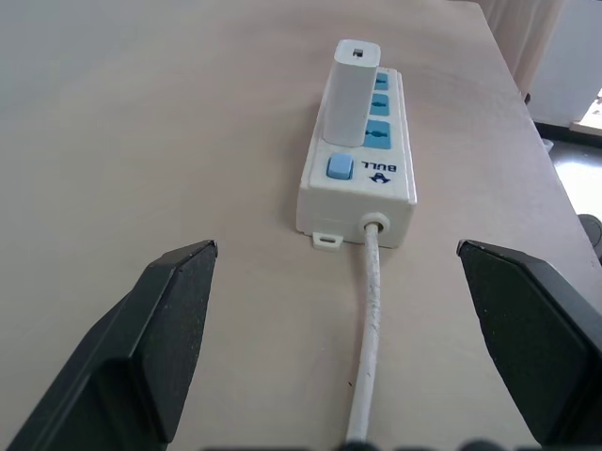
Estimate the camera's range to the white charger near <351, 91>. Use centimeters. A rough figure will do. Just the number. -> 18
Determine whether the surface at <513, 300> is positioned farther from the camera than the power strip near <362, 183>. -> no
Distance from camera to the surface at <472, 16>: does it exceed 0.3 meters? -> yes
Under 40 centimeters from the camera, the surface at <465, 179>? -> yes
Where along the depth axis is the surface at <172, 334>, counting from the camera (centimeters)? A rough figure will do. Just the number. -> 7
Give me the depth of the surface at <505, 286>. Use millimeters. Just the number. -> 81
